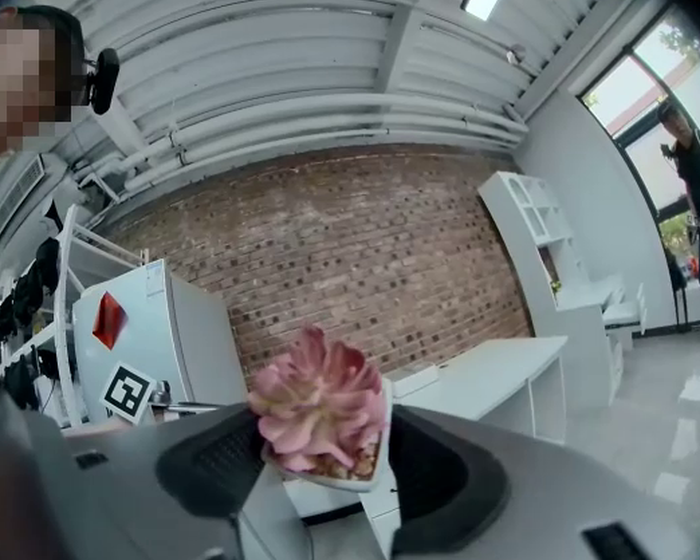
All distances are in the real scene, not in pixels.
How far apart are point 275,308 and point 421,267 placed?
982mm

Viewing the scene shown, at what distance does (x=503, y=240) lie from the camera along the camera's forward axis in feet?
5.298

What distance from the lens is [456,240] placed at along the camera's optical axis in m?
1.485

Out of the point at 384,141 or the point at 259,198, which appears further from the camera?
the point at 384,141

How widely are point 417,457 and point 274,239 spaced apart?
1.313 metres

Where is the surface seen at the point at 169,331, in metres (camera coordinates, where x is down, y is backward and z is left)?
(0.141, -0.452, 0.531)

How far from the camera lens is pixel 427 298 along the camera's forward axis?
129.8 cm

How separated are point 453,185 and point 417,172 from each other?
0.357m

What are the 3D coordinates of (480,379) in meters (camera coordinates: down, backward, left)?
(0.433, -0.769, -0.601)

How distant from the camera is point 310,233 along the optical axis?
1277 millimetres

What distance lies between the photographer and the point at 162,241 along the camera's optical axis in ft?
3.570

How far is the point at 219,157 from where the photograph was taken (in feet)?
3.746

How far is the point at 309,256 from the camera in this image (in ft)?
4.036

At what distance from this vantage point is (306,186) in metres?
1.382

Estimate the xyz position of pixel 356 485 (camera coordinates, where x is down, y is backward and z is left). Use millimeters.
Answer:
(78, -55, -4)

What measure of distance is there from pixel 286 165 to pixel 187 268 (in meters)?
1.036

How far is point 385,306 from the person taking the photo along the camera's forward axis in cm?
122.8

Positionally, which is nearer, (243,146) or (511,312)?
(243,146)

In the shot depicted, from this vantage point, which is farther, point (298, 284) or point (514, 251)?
point (514, 251)

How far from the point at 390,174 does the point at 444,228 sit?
0.596m

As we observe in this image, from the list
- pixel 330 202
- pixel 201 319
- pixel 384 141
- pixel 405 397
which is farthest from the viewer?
pixel 384 141

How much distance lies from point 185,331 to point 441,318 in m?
1.382

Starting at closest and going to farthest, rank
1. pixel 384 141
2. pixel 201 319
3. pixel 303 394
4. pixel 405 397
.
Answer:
pixel 303 394 < pixel 201 319 < pixel 405 397 < pixel 384 141
